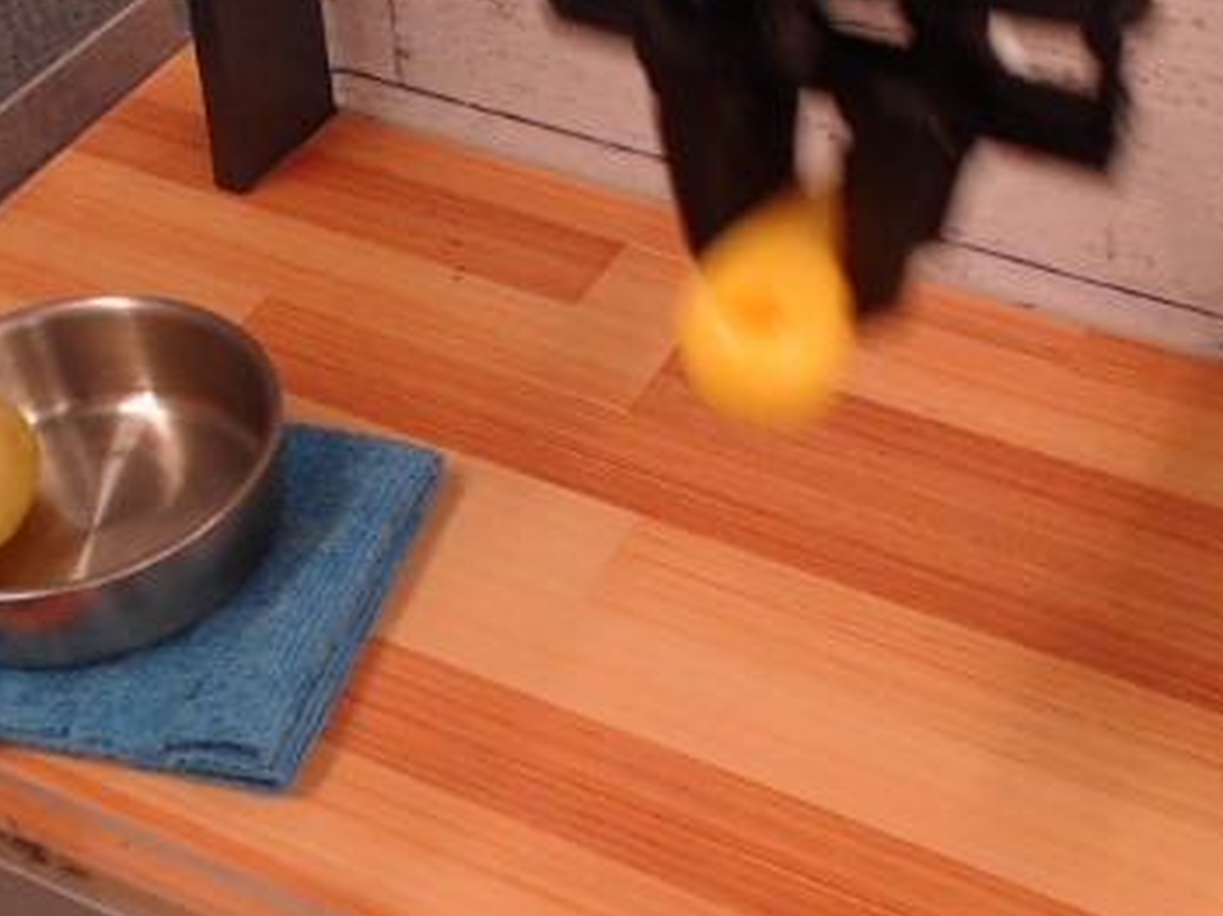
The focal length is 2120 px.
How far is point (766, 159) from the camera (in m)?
0.37
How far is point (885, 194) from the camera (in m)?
0.34
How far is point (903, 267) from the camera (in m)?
0.36
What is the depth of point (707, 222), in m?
0.37
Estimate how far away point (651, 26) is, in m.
0.36
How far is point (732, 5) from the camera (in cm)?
34.7
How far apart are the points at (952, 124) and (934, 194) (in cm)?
1.2
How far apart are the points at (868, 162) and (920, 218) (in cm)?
1.3
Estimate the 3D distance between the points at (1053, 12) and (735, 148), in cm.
6.3
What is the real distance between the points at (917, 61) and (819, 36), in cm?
2.0
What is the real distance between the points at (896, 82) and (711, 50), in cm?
3.2
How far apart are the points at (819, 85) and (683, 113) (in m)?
0.02
